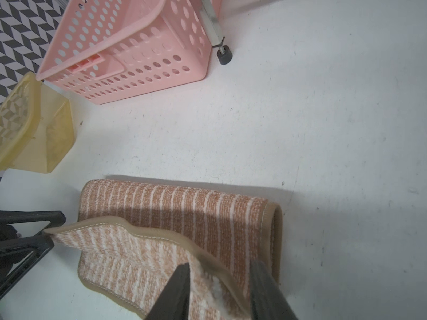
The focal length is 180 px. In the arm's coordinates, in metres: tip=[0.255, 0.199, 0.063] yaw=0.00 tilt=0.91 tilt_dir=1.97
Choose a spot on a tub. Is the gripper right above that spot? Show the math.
Tub: pixel (48, 149)
Spot straight below the gripper: (202, 265)
Gap right in the picture ≈ -0.314 m
Gap up in the picture ≈ 0.141 m
Picture right, in the arm's axes = (cos(yaw), sin(yaw)) = (cos(0.00), sin(0.00)) = (1.000, 0.000)
Picture up, in the arm's axes = (-sin(yaw), cos(yaw)) = (0.000, 1.000)
Move = gap right × picture right + gap up × picture up = -0.314 × (1.000, 0.000) + 0.141 × (0.000, 1.000) = (-0.314, 0.141) m
Target = tip + move = (0.255, 0.199) + (-0.314, 0.141) = (-0.059, 0.340) m
Distance to move = √((-0.314)² + 0.141²) = 0.344 m
Lined up (within 0.02 m)? 0.344 ≥ 0.02, so no
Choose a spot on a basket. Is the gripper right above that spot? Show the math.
Basket: pixel (144, 78)
Spot straight below the gripper: (202, 265)
Gap right in the picture ≈ -0.087 m
Gap up in the picture ≈ 0.178 m
Picture right, in the arm's axes = (cos(yaw), sin(yaw)) = (cos(0.00), sin(0.00)) = (1.000, 0.000)
Picture up, in the arm's axes = (-sin(yaw), cos(yaw)) = (0.000, 1.000)
Move = gap right × picture right + gap up × picture up = -0.087 × (1.000, 0.000) + 0.178 × (0.000, 1.000) = (-0.087, 0.178) m
Target = tip + move = (0.255, 0.199) + (-0.087, 0.178) = (0.168, 0.377) m
Distance to move = √((-0.087)² + 0.178²) = 0.198 m
Lined up (within 0.02 m)? 0.198 ≥ 0.02, so no
